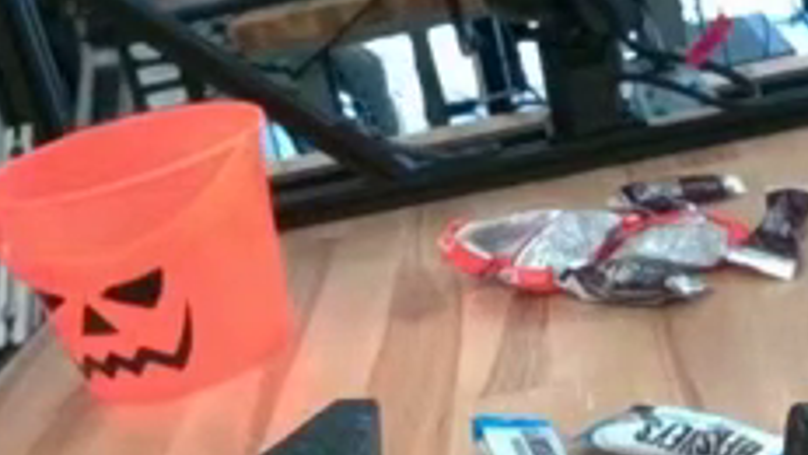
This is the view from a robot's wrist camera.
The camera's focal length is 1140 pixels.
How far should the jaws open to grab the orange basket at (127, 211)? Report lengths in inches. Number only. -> 4.7
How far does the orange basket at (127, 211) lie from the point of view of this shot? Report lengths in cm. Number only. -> 51.8
